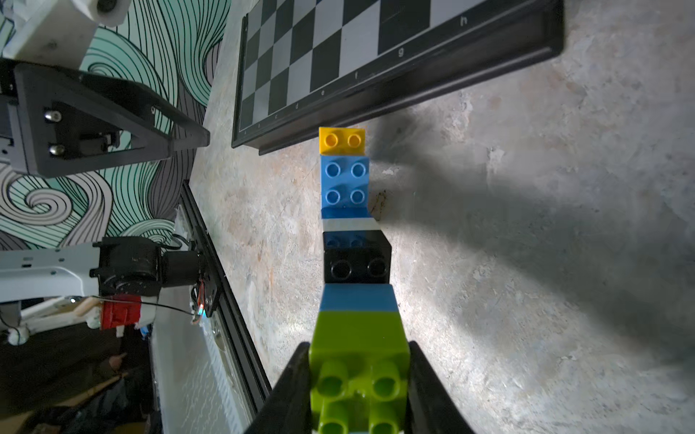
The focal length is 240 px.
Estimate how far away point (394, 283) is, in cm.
19.4
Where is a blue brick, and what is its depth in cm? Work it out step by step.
Pixel: (346, 297)
Endpoints: (322, 297), (395, 297)
Apparent span = 395 − 322 = 73 px
True span ≈ 3.1 cm
Distance from the camera = focal length × true span / apparent span = 240 × 3.1 / 73 = 10.2 cm
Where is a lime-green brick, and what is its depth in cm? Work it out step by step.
Pixel: (358, 351)
Endpoints: (311, 372), (408, 372)
Apparent span = 408 − 311 = 97 px
True span ≈ 3.1 cm
Distance from the camera = focal length × true span / apparent span = 240 × 3.1 / 97 = 7.7 cm
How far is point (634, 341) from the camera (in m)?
0.110
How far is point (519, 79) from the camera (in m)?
0.144
